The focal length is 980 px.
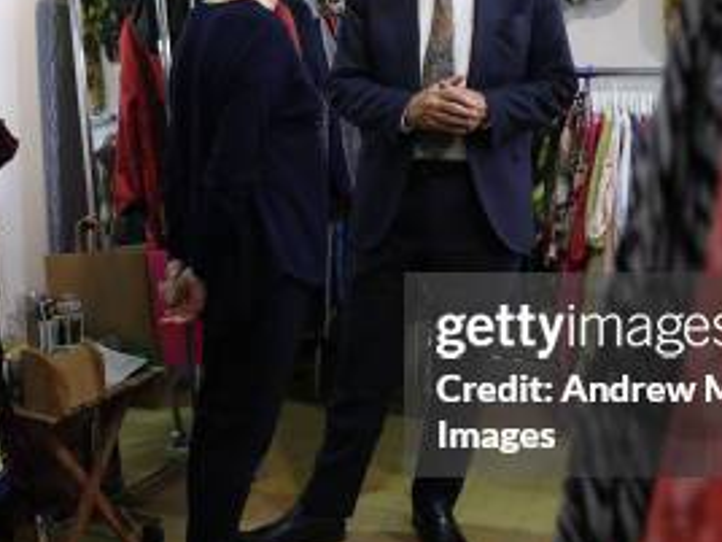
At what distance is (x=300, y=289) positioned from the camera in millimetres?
1828

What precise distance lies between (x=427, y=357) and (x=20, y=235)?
1142 millimetres

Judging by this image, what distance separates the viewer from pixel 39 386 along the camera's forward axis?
2.04 m

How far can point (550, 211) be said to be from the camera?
3233 mm

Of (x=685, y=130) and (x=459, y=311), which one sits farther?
(x=459, y=311)

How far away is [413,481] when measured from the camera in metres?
2.68

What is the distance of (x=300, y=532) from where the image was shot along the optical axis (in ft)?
8.09

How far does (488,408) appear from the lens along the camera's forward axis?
2660 millimetres

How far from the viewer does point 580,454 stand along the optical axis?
0.67 m

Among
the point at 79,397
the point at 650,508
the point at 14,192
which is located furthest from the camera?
the point at 14,192

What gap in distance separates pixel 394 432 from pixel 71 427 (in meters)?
1.36

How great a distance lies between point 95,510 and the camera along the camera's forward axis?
2.49 m

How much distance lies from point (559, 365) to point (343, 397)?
98 centimetres

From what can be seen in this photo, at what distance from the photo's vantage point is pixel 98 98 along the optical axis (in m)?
2.70

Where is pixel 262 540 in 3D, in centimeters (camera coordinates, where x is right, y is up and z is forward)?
(-24, -65, 243)

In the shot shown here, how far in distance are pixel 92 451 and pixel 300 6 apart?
1500 millimetres

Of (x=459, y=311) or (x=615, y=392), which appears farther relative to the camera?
(x=459, y=311)

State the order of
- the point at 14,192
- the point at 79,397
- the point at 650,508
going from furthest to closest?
1. the point at 14,192
2. the point at 79,397
3. the point at 650,508

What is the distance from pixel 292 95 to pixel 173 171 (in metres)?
0.29

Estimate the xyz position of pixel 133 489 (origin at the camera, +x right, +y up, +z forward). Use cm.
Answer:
(-64, -61, 275)

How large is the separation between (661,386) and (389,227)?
1.62 m

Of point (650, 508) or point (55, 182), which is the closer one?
point (650, 508)

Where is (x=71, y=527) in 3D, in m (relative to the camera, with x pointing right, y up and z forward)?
(-0.72, -0.63, 2.40)
